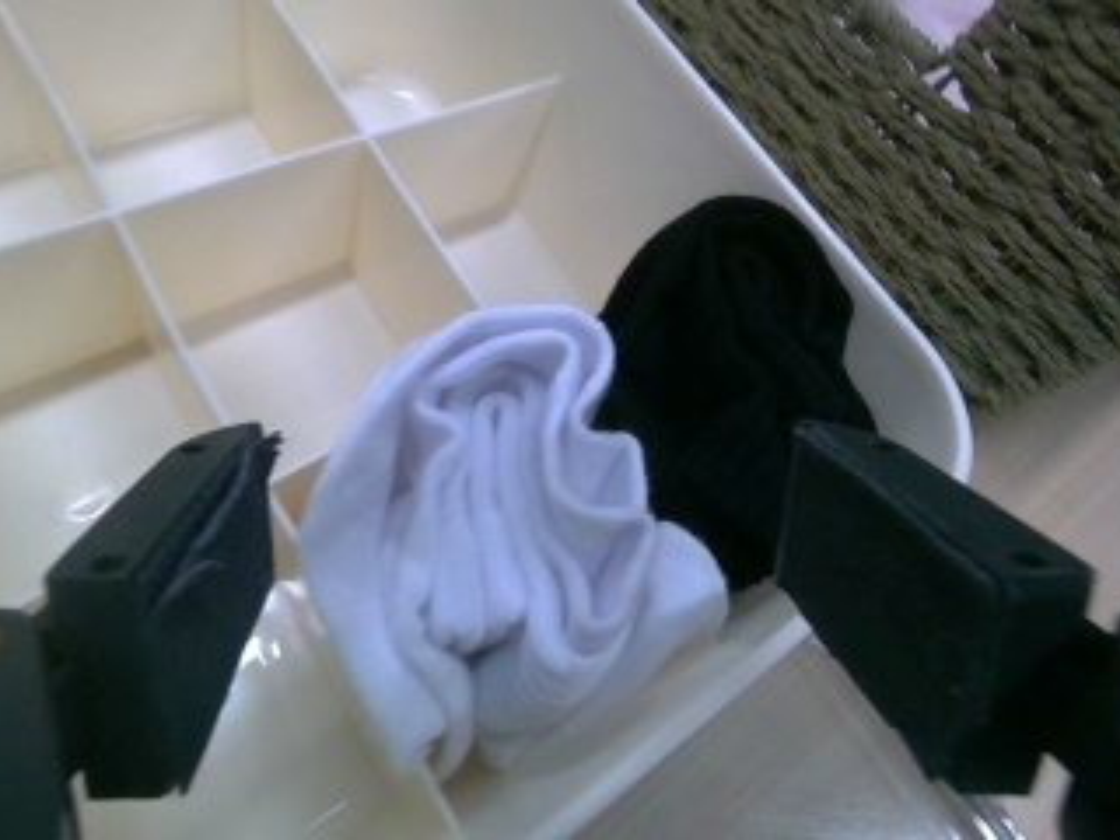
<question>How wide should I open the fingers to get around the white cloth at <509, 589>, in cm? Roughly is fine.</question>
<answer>6cm</answer>
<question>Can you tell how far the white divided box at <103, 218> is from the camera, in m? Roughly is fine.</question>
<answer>0.15m</answer>
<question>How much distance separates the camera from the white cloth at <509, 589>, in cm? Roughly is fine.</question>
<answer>12cm</answer>
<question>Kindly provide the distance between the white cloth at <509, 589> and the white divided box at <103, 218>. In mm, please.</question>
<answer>105mm</answer>
